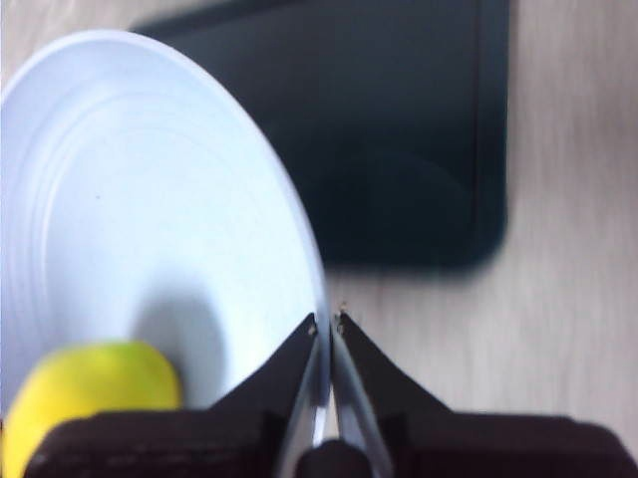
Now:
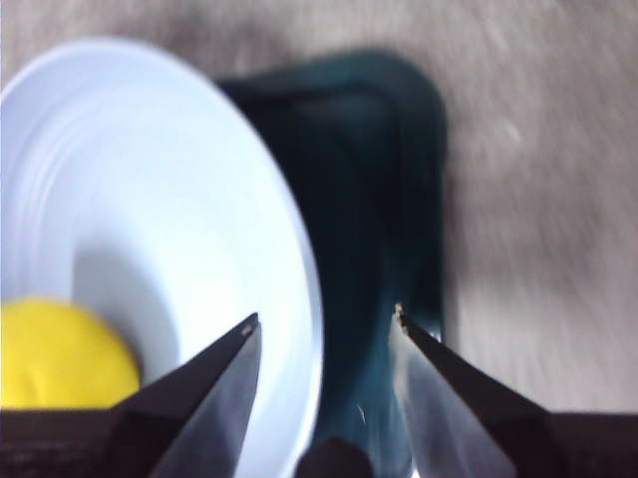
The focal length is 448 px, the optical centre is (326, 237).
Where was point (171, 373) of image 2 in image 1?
on the gripper
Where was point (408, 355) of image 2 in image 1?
on the gripper
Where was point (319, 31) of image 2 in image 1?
out of view
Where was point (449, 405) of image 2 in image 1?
on the gripper
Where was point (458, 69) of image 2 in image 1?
out of view
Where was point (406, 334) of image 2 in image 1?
on the gripper
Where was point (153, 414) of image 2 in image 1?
on the gripper
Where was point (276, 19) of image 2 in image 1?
out of view
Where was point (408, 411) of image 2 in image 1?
on the gripper
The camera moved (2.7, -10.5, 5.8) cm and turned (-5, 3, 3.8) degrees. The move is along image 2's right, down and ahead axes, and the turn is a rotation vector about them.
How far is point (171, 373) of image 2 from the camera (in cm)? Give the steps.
In image 1: it moves with the camera, so can't triangulate
Estimated depth ≈ 9.3 cm
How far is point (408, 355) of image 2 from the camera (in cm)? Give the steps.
In image 1: it moves with the camera, so can't triangulate
Estimated depth ≈ 11.3 cm
